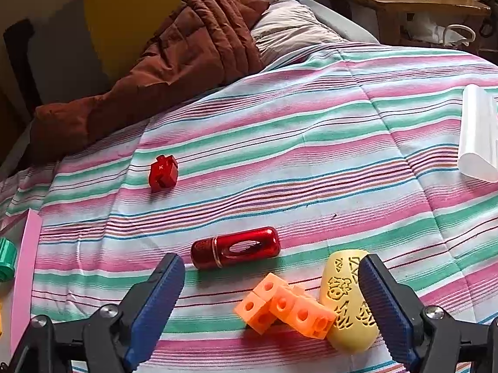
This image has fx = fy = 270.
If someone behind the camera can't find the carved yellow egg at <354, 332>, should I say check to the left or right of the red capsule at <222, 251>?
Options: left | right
right
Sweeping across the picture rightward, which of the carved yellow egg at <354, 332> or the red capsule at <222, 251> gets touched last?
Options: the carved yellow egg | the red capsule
the carved yellow egg
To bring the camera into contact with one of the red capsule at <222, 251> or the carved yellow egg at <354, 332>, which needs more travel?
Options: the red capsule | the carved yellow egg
the red capsule
